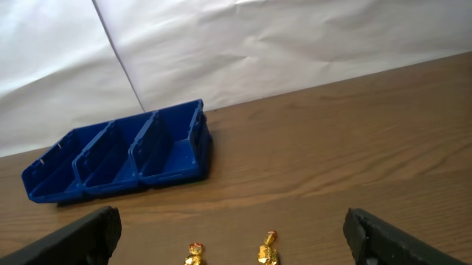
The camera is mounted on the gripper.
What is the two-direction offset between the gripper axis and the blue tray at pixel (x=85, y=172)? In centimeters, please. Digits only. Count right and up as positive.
(-25.0, -16.9)
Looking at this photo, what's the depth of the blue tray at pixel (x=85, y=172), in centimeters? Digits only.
39.6
